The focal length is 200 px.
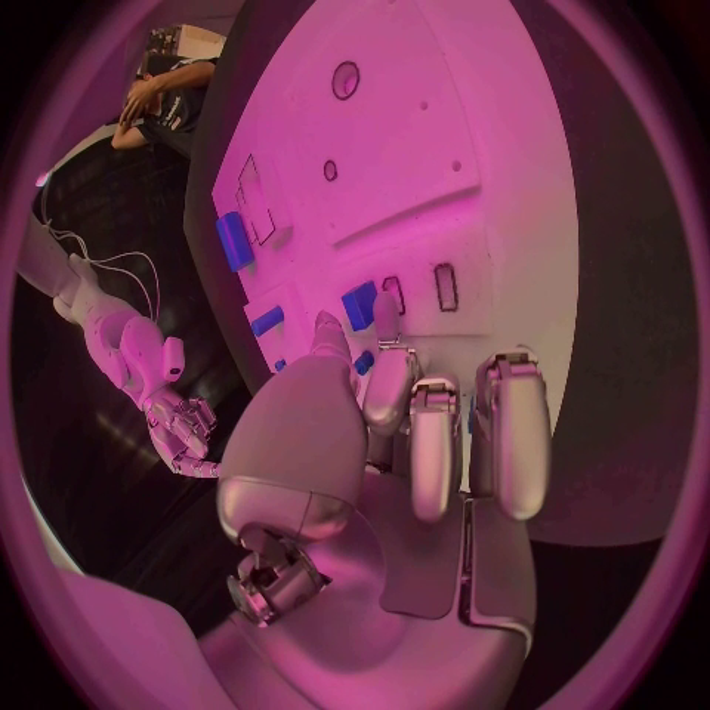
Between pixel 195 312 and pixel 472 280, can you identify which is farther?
pixel 195 312

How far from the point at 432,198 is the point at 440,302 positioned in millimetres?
50

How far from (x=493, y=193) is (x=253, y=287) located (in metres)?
0.291

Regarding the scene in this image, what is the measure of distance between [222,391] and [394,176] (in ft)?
4.136

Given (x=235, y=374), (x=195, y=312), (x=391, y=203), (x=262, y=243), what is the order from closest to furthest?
(x=391, y=203) → (x=262, y=243) → (x=195, y=312) → (x=235, y=374)

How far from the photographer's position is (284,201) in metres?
0.159

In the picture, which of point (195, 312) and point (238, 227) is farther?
point (195, 312)

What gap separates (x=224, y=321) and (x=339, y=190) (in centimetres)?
45.8

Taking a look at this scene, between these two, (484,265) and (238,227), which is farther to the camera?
(238,227)

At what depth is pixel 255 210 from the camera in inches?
6.58

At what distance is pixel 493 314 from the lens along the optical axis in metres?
0.107

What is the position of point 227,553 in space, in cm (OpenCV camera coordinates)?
(-45.7, 55.2, 48.1)

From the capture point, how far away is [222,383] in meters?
1.022

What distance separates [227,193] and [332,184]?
19.9 cm

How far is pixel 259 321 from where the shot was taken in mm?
204

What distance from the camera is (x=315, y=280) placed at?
0.609 feet

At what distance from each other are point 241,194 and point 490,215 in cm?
23.1

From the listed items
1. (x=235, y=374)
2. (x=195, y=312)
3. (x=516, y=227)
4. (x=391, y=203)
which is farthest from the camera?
(x=235, y=374)

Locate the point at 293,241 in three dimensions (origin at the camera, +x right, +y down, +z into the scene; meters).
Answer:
(-0.063, -0.089, 0.179)

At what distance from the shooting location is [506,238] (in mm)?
85

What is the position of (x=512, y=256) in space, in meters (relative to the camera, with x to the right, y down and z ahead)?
(0.085, -0.044, 0.086)

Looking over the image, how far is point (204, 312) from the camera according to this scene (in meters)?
0.857

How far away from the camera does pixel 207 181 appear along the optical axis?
22.9 cm
